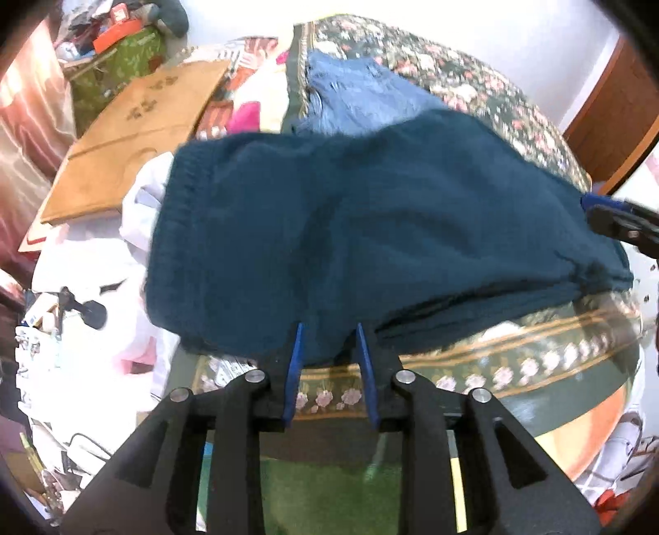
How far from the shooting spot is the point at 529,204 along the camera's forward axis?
16.6cm

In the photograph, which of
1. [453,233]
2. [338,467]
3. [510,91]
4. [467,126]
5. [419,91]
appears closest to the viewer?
[338,467]

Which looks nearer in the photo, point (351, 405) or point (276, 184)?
point (351, 405)

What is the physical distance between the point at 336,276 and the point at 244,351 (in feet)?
0.233

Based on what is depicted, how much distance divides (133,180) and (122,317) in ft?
0.687

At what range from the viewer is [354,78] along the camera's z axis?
1.255ft

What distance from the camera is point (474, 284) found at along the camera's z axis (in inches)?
5.13

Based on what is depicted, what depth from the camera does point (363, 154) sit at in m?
0.200

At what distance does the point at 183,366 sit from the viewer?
14.5 centimetres

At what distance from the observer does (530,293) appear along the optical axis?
122 millimetres

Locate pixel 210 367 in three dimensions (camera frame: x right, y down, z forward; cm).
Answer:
(-8.1, 6.9, 14.6)

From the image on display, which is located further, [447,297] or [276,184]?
[276,184]

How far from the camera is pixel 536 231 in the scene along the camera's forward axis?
0.150 m

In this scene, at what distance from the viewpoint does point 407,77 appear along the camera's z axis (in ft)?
1.418

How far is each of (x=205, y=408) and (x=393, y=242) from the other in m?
0.138

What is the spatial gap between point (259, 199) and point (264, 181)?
0.052ft

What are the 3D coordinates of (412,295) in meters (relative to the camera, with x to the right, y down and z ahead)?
(0.046, 0.017, 0.134)

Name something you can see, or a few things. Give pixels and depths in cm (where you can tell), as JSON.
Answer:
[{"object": "floral bedspread", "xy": [473, 87]}, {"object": "brown cardboard box", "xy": [135, 128], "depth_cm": 31.3}, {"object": "wooden door", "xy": [613, 124]}, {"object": "green box", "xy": [123, 58]}]
